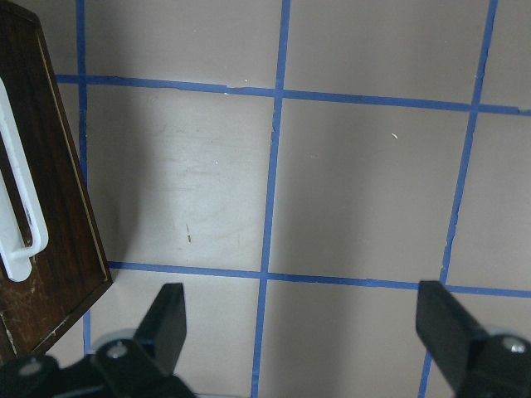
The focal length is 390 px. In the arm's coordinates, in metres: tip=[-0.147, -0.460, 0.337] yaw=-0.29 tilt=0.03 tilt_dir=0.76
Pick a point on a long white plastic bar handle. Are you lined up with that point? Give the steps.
Long white plastic bar handle: pixel (15, 253)
Where the gripper would land: (284, 179)
Gap right in the image ≈ -0.233 m
Gap up in the image ≈ -0.036 m
Image right, in the arm's axes = (cos(yaw), sin(yaw)) = (cos(-0.29), sin(-0.29)) = (0.958, -0.286)
Image up, in the arm's axes = (-sin(yaw), cos(yaw)) = (0.286, 0.958)
Move = gap right * image right + gap up * image up = -0.233 * (0.958, -0.286) + (-0.036) * (0.286, 0.958) = (-0.234, 0.032) m
New position = tip + move = (-0.147, -0.460) + (-0.234, 0.032) = (-0.381, -0.428) m
Length of the move = sqrt((-0.234)^2 + 0.032^2) = 0.236 m
Lined up (within 0.02 m)? 0.236 >= 0.02, so no
